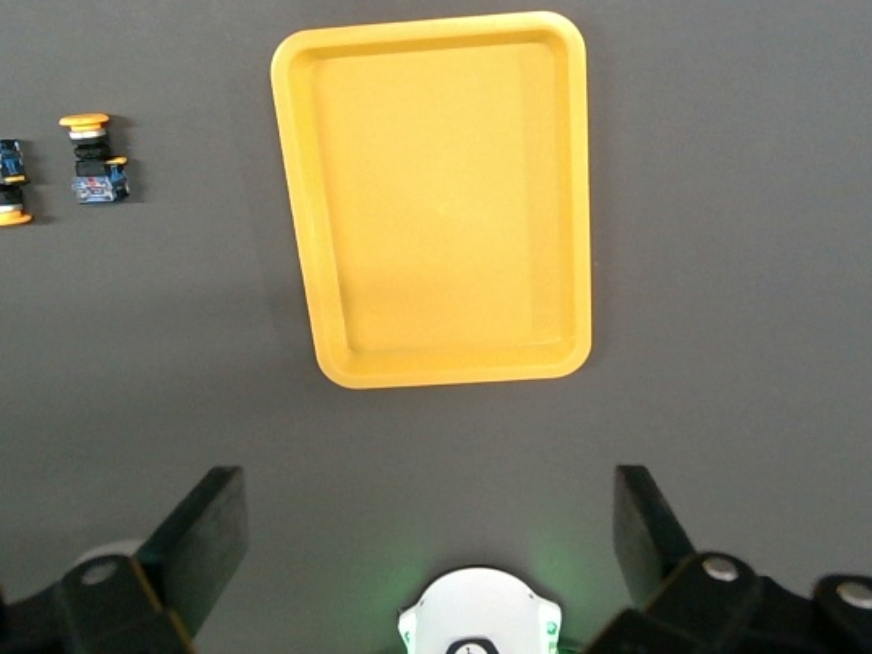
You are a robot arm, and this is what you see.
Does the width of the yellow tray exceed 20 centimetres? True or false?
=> True
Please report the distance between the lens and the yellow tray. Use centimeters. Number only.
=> 58.9
